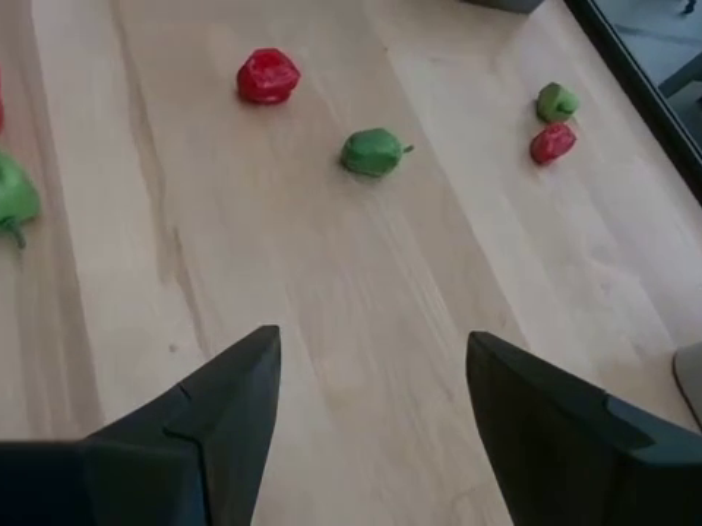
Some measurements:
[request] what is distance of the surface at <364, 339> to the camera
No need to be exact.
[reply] 10 inches
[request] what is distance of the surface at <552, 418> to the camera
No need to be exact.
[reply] 3 inches
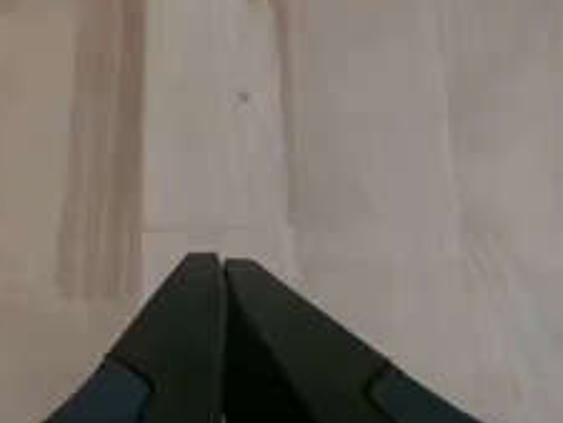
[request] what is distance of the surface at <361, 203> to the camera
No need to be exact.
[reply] 10 inches
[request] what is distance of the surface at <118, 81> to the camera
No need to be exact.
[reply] 10 inches
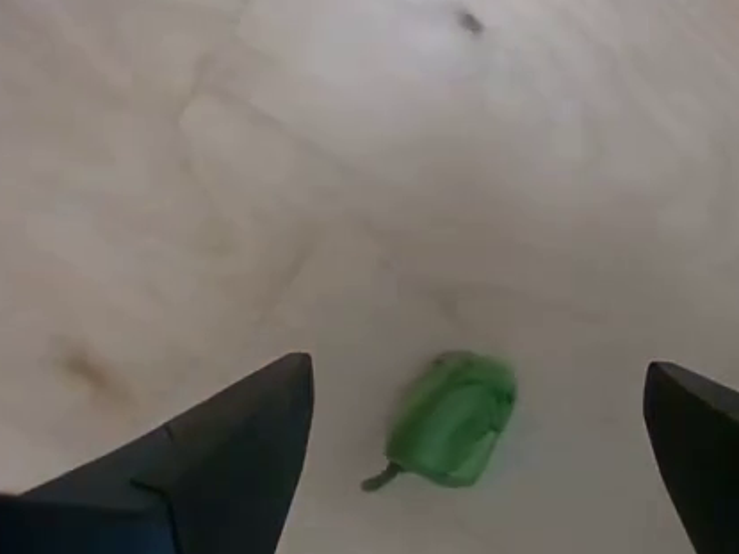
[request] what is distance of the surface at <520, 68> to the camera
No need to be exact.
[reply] 5 inches
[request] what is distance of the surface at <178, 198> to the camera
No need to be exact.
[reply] 6 inches
